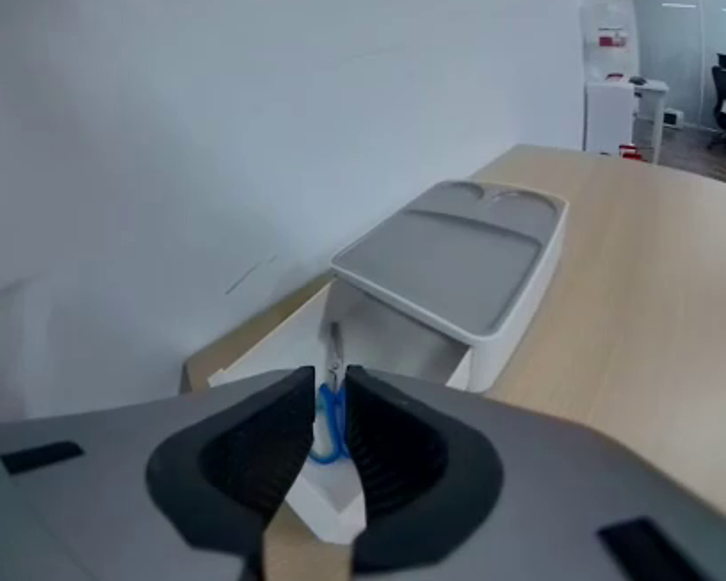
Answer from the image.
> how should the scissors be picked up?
by the handles, keeping clear of the blades
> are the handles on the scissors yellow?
no, they're blue
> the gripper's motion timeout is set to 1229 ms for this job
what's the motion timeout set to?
1229 ms
> camera to the box @ (529,288) distance pls
Round it.
0.23 meters
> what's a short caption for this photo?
gripper reaching into an open drawer
